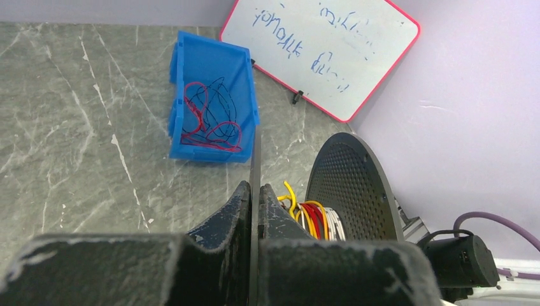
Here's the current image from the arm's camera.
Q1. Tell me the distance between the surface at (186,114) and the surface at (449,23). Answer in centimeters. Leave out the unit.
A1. 61.8

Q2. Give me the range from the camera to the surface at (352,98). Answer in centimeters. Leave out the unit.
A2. 74.3

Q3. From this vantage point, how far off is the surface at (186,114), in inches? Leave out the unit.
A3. 23.1

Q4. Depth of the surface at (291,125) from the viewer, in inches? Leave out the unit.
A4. 28.3

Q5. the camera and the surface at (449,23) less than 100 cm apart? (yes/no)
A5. Yes

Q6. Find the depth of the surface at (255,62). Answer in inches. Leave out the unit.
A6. 28.4

